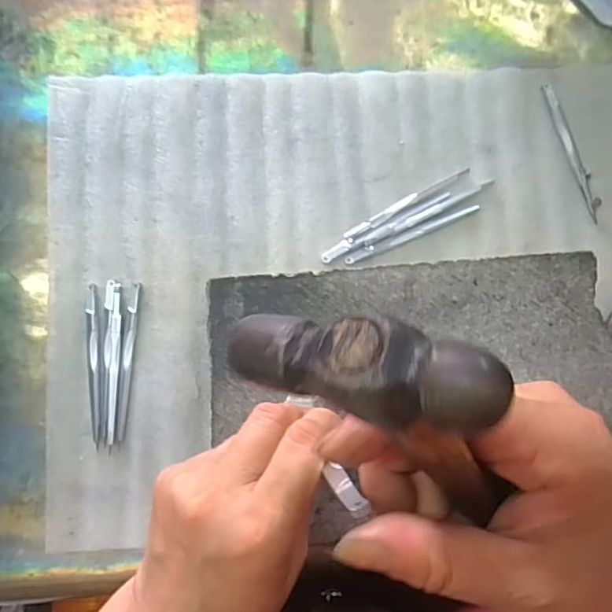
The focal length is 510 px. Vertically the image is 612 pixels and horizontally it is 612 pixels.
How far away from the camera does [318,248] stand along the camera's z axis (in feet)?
1.159

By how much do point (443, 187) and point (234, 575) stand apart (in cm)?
28.3

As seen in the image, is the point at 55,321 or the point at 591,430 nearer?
the point at 591,430

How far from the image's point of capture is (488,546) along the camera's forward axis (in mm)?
150

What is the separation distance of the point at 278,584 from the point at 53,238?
0.890 ft

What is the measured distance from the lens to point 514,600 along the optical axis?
5.80 inches

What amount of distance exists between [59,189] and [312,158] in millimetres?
178

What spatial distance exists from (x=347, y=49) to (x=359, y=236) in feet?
0.485

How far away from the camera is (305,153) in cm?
36.5

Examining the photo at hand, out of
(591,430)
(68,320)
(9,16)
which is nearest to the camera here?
(591,430)

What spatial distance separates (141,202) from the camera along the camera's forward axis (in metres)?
0.357

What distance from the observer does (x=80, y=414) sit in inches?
13.11

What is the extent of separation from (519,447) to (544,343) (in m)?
0.173

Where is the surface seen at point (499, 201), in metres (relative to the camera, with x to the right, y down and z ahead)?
(0.137, -0.074, 0.363)

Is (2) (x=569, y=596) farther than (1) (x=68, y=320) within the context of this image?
No

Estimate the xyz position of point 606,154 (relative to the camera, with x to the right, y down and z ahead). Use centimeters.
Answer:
(21.9, -11.0, 37.2)

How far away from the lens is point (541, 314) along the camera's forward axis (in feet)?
0.975

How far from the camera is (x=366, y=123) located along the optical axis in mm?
369

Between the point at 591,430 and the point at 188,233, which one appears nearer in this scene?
the point at 591,430

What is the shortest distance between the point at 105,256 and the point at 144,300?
43 mm

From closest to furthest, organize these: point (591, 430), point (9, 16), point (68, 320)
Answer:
point (591, 430), point (68, 320), point (9, 16)

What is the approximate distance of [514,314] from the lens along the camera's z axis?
0.296 meters

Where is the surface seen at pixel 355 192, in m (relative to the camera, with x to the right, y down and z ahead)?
(0.035, -0.080, 0.361)
